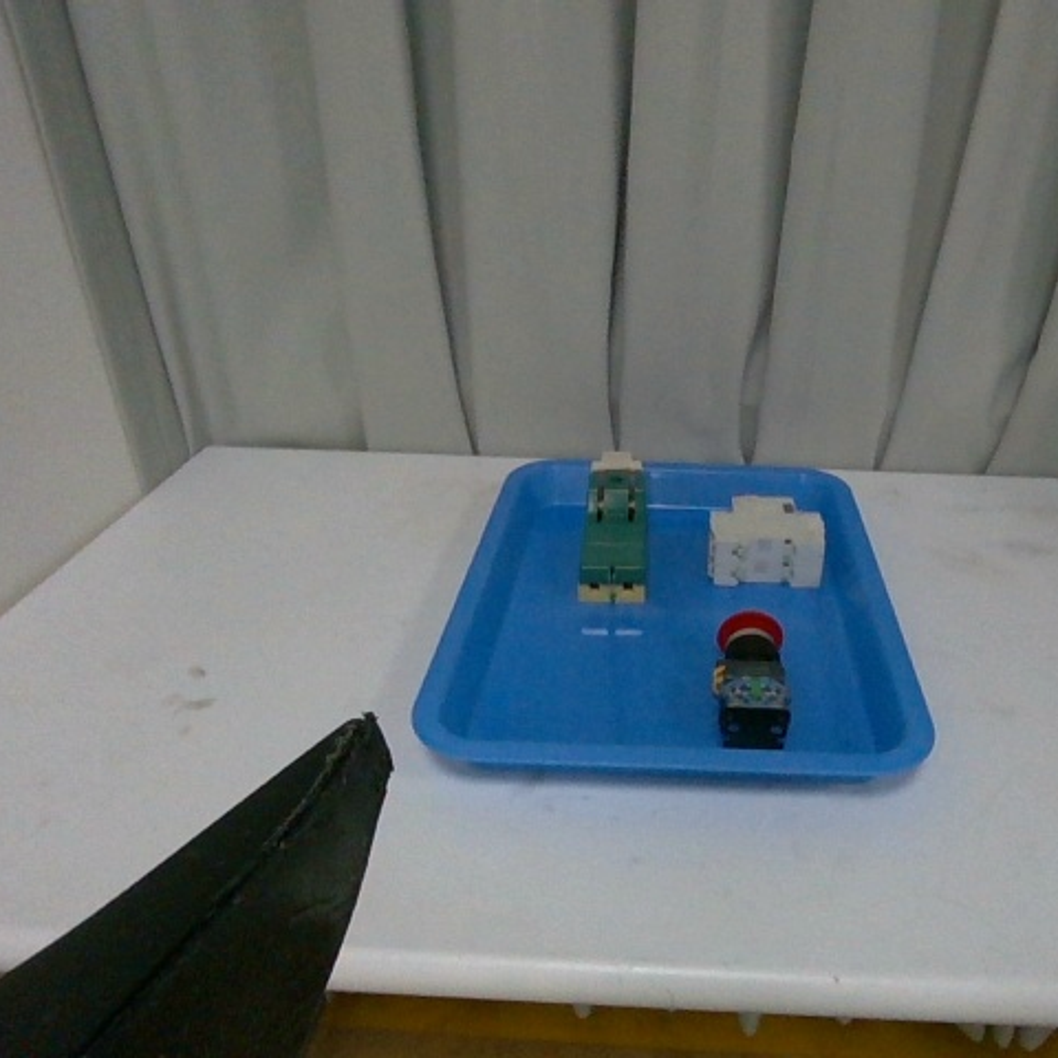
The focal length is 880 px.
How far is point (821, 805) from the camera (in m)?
0.435
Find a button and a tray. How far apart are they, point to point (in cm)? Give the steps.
Button: at (754, 679), depth ≈ 46.4 cm
Tray: at (541, 684), depth ≈ 50.9 cm
Difference in the image plane ≈ 11.9 cm
Depth difference = 50.9 - 46.4 = 4.5 cm
Straight-line distance = sqrt(difference in the image plane^2 + depth difference^2) = sqrt(11.9^2 + 4.5^2) = 12.7 cm
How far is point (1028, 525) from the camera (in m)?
0.682
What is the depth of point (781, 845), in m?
0.413
